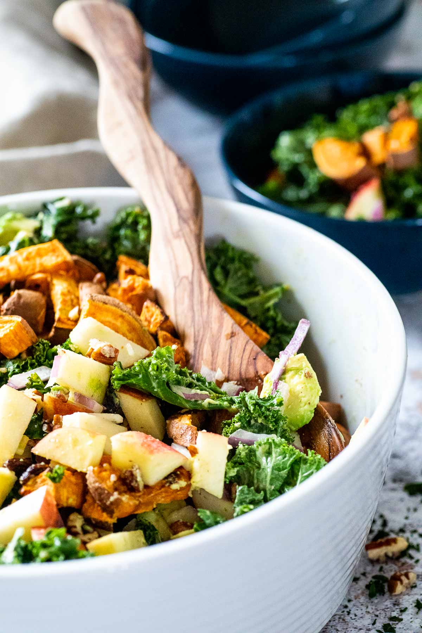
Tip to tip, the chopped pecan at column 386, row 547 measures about two centimetres.
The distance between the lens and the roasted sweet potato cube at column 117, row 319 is forty-four centimetres.
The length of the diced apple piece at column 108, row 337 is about three centimetres.
